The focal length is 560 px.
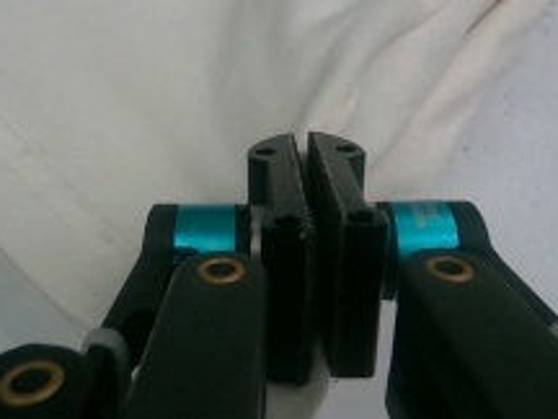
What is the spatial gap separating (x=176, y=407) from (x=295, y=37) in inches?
5.67

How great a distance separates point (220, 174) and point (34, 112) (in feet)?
0.194

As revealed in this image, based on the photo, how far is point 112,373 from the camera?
66 mm

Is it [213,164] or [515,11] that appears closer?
[213,164]

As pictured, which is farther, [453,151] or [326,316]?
[453,151]

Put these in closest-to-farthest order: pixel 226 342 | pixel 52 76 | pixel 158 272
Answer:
pixel 226 342 < pixel 158 272 < pixel 52 76

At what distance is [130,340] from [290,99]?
0.351ft

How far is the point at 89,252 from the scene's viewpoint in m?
0.139

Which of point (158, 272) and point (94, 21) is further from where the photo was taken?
point (94, 21)

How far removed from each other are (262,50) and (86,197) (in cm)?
7.3

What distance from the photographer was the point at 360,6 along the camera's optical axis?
0.179 meters

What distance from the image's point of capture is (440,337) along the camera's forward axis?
65mm

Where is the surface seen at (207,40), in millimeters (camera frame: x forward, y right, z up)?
(190, -25, 58)

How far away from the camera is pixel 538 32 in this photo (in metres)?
0.200

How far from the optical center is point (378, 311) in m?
0.085

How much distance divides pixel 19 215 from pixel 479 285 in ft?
0.376

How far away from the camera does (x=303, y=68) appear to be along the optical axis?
0.170m

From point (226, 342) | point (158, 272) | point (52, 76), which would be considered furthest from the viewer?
point (52, 76)

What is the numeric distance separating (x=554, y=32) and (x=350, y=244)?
162 mm

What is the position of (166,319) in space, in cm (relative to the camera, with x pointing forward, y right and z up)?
(6.4, -1.3, -1.3)

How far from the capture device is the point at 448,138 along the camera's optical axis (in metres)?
0.170

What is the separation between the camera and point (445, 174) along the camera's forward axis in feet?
0.556

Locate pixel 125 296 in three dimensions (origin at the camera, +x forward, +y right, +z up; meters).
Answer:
(0.078, -0.022, -0.012)
